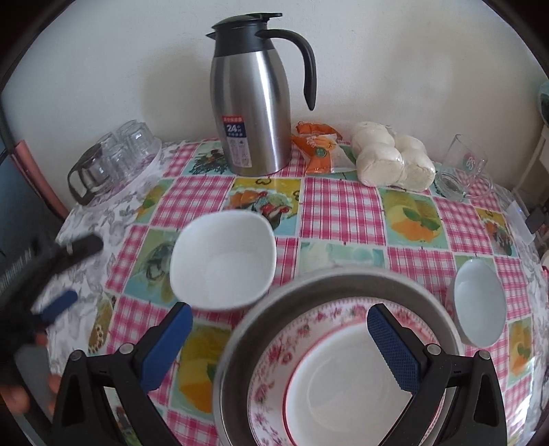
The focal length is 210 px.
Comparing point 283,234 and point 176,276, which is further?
point 283,234

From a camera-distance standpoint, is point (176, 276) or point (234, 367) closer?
point (234, 367)

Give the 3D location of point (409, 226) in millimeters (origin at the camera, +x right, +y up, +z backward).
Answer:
(198, 23, -275)

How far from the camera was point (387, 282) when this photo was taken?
0.581ft

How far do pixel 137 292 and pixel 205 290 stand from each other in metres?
0.112

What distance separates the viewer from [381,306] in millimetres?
96

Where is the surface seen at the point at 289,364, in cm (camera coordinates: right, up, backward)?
(1.0, -10.7, -16.3)

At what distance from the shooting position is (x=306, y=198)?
31.5cm

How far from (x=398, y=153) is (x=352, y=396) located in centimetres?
32.4

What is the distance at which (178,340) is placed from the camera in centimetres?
8.8

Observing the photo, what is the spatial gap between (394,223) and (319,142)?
0.179 metres

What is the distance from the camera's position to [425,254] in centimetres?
24.9

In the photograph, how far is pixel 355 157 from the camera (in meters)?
0.333

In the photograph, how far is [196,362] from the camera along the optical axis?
0.646ft

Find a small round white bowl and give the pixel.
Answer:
(480, 301)

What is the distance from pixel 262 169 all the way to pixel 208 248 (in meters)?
0.170

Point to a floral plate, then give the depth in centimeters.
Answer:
(275, 356), 15.6 centimeters

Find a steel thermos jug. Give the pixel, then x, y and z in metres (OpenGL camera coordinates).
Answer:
(253,113), at (-0.035, 0.182, -0.259)

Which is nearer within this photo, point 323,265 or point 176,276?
point 176,276

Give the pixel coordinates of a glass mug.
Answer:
(463,168)

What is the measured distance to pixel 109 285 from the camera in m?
0.249

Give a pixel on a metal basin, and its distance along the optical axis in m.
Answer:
(309,284), 0.181 m

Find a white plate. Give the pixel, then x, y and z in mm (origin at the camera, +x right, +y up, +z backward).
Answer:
(343,377), at (60, -125, -159)
